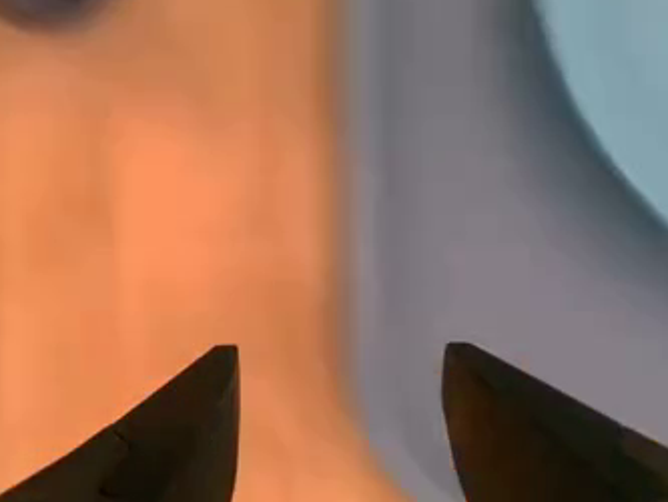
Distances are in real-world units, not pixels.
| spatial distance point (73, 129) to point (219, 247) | 7.2 cm. |
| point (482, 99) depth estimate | 25.4 cm. |
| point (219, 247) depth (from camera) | 24.0 cm. |
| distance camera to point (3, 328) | 23.0 cm. |
